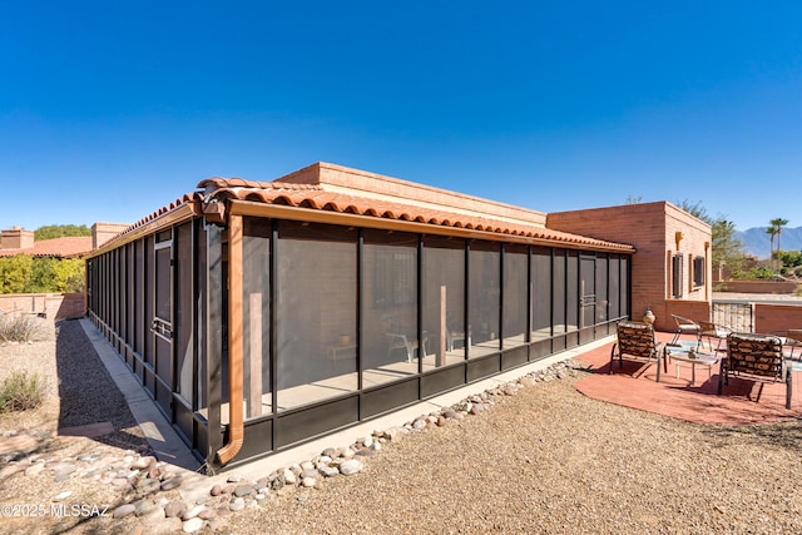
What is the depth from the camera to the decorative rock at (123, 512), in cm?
300.2
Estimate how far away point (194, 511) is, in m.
2.994
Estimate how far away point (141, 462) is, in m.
3.783
